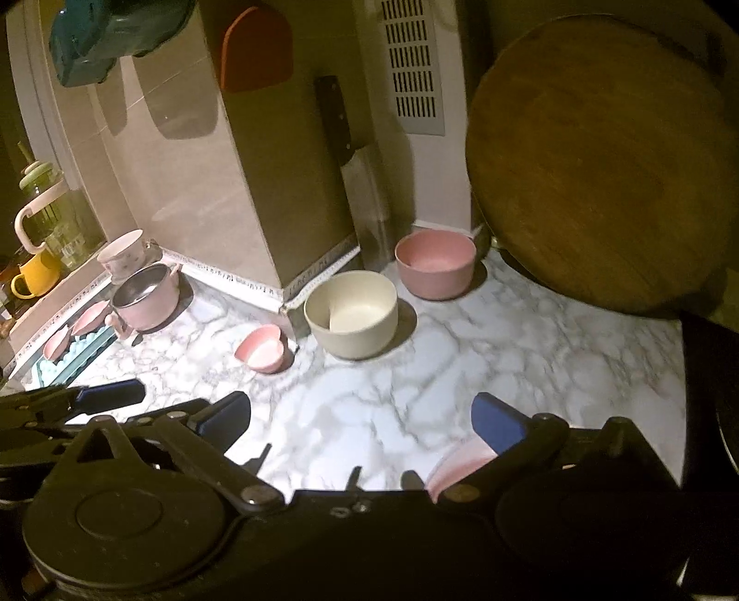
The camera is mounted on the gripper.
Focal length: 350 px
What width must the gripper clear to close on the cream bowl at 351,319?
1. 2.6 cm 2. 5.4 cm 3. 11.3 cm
3
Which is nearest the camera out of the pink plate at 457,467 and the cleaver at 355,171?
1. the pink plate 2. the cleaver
1
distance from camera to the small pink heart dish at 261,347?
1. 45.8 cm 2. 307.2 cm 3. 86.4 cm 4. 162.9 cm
1
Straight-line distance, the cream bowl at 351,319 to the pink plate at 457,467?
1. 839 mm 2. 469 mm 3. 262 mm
3
